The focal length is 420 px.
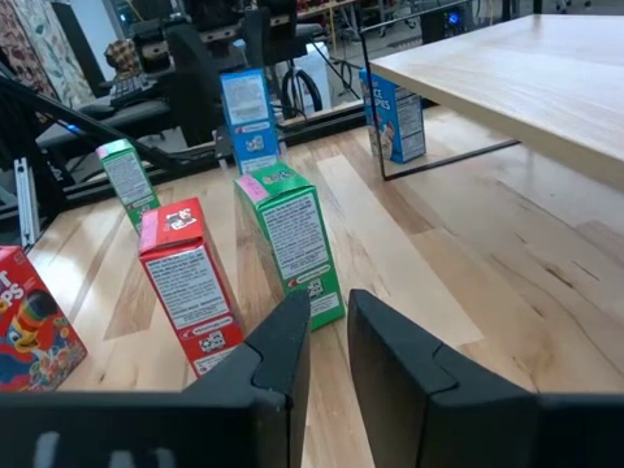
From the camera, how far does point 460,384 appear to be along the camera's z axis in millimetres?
61

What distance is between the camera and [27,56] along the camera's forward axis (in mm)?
3504

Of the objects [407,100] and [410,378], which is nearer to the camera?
[410,378]

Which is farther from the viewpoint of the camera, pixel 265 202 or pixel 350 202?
pixel 350 202

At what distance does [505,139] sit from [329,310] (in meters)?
0.384

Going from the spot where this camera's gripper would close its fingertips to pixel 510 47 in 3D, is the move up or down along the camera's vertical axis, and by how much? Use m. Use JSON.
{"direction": "up", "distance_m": 0.182}

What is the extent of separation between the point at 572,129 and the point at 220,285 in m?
0.212

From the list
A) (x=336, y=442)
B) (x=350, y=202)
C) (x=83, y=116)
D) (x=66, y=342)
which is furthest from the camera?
(x=83, y=116)

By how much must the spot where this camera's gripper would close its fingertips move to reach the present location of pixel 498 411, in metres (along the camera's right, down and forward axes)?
(0.014, -0.002, -0.067)

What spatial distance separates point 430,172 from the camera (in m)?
0.536

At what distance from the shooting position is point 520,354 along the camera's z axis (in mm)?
280

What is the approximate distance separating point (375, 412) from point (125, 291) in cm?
44.7

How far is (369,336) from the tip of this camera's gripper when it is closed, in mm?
27

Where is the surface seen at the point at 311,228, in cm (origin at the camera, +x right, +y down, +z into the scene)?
(-0.1, -0.4, 30.2)

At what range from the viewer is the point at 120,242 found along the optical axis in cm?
58.5

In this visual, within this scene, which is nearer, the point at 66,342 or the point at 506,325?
the point at 506,325

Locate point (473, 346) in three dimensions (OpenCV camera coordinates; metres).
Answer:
(0.110, 0.077, 0.292)

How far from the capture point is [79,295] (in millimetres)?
480

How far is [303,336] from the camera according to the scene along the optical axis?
0.259 feet

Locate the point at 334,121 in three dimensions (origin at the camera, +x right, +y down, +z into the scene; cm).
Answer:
(4.0, -20.5, 77.0)

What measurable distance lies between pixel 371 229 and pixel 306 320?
369 mm

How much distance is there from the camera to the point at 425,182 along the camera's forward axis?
515mm

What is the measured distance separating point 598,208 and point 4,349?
20.44 inches

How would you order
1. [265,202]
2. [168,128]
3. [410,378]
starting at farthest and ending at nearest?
[168,128] → [265,202] → [410,378]

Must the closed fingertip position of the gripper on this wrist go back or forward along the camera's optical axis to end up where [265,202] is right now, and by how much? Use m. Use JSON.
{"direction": "forward", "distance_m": 0.174}

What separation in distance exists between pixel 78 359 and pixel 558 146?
15.75 inches

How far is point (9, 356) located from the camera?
1.009 ft
